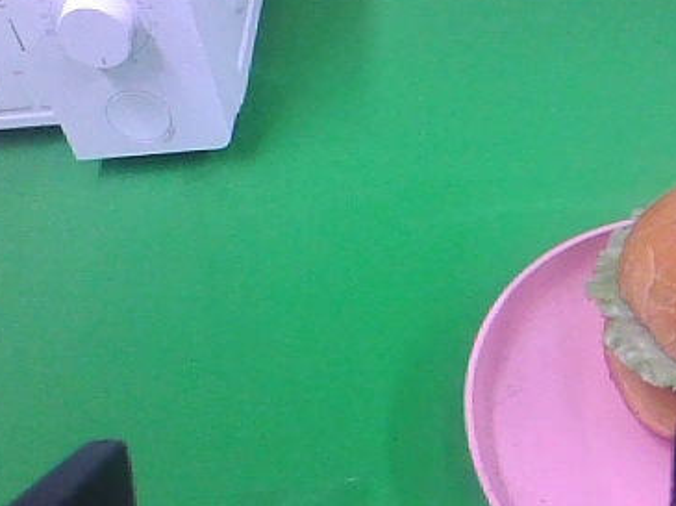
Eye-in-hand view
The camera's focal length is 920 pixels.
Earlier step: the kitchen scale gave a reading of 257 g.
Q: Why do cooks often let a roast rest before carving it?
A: Resting lets the juices settle back into the meat, so less runs out when it is cut.
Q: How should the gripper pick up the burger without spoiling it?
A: Grip it gently around the sides of the bun so that it isn't squashed and the filling stays in.
Q: What's the range from the camera to the surface at column 350, row 80 (inches)?
A: Roughly 23.1 in
Q: Compute the depth of the pink plate located at column 556, row 451 in camera coordinates. Measure in inches.
A: Roughly 15.5 in
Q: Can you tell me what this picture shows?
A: It shows a green surface with a burger on a pink plate at the right, part of a white object with a round knob at the top left, and a dark blurry shape in the bottom left corner.
Q: Tell me the distance between the camera and the surface at column 262, row 4. Measure in inches.
A: Roughly 25.7 in
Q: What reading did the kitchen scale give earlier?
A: The kitchen scale read 257 g.
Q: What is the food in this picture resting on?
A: The burger is resting on a pink plate.
